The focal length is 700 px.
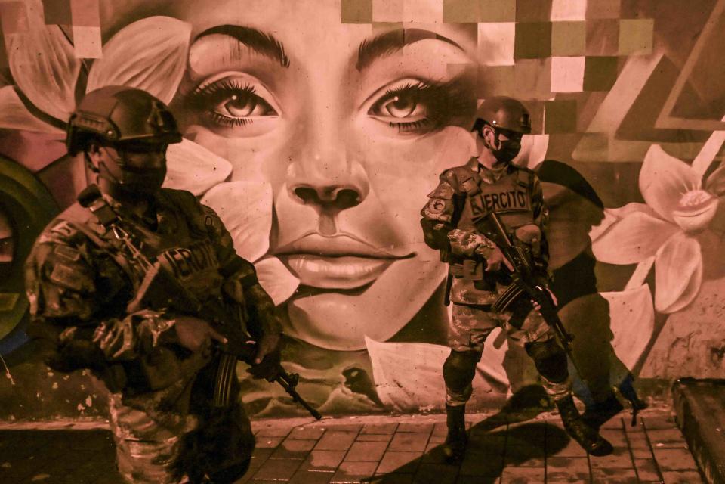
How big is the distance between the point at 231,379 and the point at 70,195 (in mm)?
2829

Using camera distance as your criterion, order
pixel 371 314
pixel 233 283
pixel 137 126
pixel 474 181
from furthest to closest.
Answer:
pixel 371 314
pixel 474 181
pixel 233 283
pixel 137 126

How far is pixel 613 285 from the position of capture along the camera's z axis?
4719 mm

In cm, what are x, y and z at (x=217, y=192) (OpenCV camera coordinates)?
(-102, -35, 489)

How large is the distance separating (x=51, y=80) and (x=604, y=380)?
4.35 meters

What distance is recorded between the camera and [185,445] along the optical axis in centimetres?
262

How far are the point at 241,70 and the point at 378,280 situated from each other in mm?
1718

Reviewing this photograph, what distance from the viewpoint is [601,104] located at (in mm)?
4582

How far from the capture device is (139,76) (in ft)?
15.9

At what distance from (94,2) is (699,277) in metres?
4.49

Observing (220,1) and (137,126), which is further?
(220,1)

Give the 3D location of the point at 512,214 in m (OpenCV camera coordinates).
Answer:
(0.89, -0.16, 4.16)

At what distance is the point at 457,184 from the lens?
4141 millimetres

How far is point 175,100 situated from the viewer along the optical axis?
15.9ft

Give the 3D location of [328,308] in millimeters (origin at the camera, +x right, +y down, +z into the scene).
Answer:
(-242, 470, 4914)

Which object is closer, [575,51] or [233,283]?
[233,283]

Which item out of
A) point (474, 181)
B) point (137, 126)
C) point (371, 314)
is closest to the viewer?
point (137, 126)

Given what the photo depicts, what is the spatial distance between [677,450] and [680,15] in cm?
271

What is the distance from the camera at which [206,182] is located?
4891 mm

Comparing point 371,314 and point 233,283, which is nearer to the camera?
point 233,283

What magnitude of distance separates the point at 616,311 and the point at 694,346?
22.5 inches

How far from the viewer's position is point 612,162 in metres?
4.61

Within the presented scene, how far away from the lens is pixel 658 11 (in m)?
4.46
